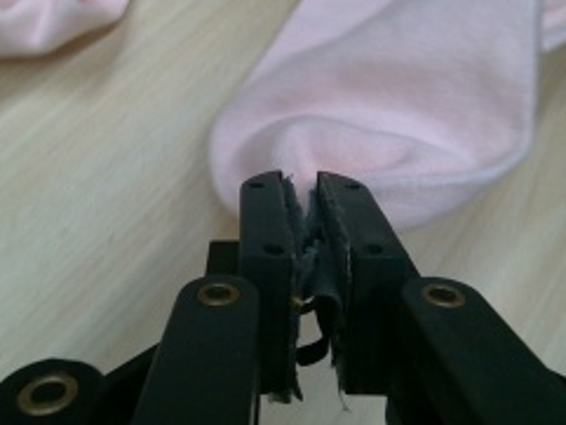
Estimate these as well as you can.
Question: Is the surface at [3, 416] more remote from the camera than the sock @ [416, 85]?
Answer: Nope

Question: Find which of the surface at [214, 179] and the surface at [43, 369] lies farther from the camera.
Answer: The surface at [214, 179]

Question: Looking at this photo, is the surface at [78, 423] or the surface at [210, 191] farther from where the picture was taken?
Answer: The surface at [210, 191]

